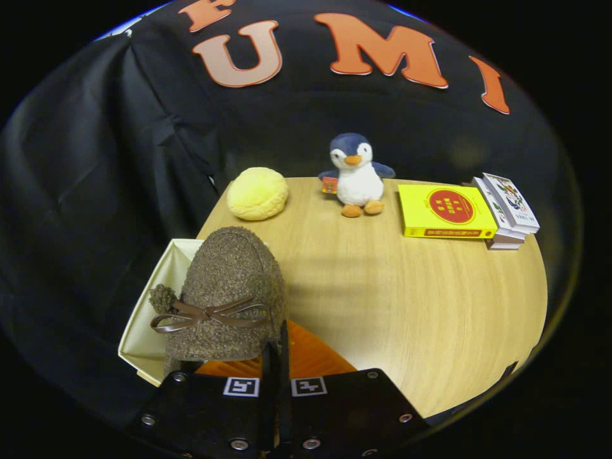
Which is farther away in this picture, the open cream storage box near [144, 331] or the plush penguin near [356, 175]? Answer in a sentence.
The more distant is the plush penguin.

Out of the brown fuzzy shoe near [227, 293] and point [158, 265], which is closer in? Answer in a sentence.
The closer one is the brown fuzzy shoe near [227, 293].

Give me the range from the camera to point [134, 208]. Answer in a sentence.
It's 22.4 inches away.

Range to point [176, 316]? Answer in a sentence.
It's 4.0 inches away.

